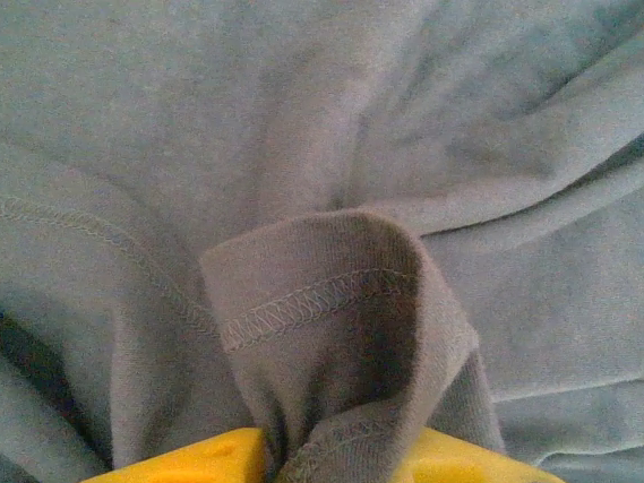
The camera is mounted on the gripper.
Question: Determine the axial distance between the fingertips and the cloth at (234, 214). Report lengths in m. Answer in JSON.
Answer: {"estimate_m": 0.079}

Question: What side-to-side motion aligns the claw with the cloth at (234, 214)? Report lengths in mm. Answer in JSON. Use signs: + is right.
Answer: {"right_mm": -27}

